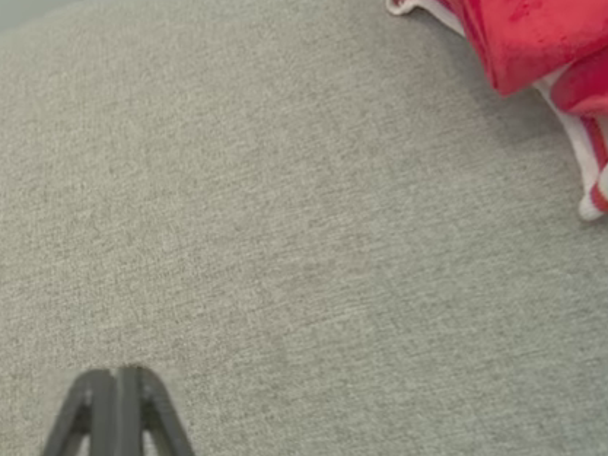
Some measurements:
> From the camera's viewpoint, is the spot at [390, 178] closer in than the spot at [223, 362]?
No
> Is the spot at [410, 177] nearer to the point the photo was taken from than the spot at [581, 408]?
No
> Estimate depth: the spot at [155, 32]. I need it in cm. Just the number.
35.0
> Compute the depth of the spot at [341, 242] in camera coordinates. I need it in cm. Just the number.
22.2
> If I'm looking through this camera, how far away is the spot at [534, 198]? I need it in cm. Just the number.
22.5
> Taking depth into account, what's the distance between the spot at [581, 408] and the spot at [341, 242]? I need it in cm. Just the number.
7.5
